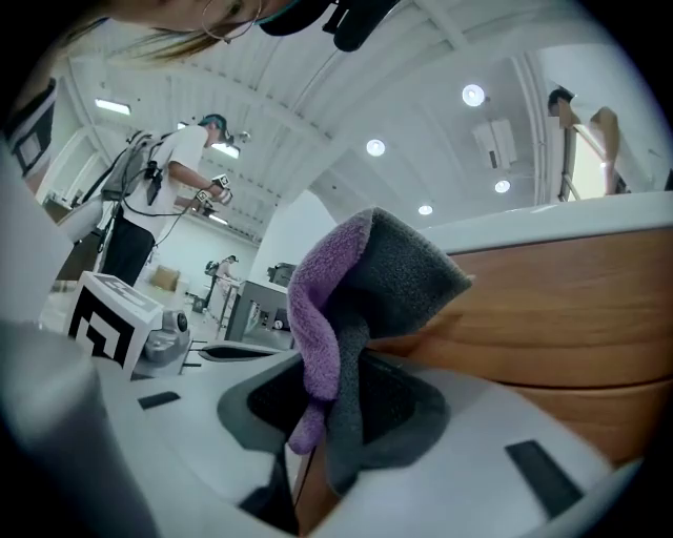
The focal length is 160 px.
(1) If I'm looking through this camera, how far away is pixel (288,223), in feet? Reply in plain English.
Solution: 11 ft or so.
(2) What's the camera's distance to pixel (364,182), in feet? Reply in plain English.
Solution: That's 15 ft.
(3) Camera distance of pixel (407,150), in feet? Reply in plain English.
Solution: Maybe 11 ft.
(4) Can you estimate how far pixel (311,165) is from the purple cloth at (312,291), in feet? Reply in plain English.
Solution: 9 ft
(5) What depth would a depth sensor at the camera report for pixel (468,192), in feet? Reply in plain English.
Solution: It's 12 ft away.
